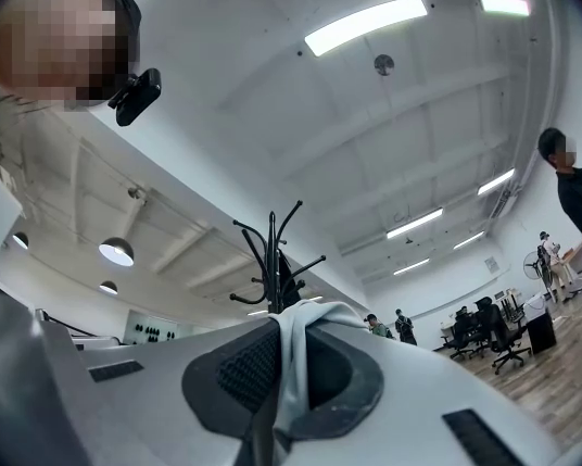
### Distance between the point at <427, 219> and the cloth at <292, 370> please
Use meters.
Best guess: 3.51 m.

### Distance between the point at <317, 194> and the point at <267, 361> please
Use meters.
Best guess: 3.16 m.

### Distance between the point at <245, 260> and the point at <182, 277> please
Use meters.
Best guess: 2.67 m.

